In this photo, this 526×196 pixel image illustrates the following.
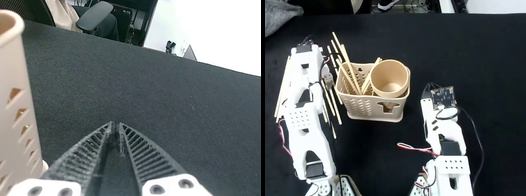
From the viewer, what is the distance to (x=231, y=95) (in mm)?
417

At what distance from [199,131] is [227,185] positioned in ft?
0.295

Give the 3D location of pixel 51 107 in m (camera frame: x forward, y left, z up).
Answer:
(0.280, 0.115, -0.018)

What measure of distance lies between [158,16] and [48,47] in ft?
5.830

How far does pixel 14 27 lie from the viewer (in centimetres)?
8.9

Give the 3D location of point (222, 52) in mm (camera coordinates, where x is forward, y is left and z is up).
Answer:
(1137, -576, 261)

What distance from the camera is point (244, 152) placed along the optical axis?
0.314 metres

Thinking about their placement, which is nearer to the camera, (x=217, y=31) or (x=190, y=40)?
(x=217, y=31)

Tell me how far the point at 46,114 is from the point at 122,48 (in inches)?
9.48

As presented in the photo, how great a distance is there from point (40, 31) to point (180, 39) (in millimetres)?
1602

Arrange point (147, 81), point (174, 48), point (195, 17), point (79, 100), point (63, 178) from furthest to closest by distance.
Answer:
point (174, 48) > point (195, 17) > point (147, 81) > point (79, 100) > point (63, 178)

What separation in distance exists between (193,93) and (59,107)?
266 millimetres

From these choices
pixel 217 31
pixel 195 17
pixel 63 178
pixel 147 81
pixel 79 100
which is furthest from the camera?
pixel 195 17

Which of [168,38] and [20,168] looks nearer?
[20,168]

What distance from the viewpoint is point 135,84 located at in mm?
363

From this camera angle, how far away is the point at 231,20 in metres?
1.111

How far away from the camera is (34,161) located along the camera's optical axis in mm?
157

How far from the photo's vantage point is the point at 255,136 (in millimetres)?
348

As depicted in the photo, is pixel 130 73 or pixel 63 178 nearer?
pixel 63 178

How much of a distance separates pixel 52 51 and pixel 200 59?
3.776 feet

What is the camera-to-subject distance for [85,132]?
26.2 centimetres

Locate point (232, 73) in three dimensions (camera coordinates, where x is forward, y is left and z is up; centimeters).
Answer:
(48.4, -27.0, 5.7)

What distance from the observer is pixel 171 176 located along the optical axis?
8.8cm
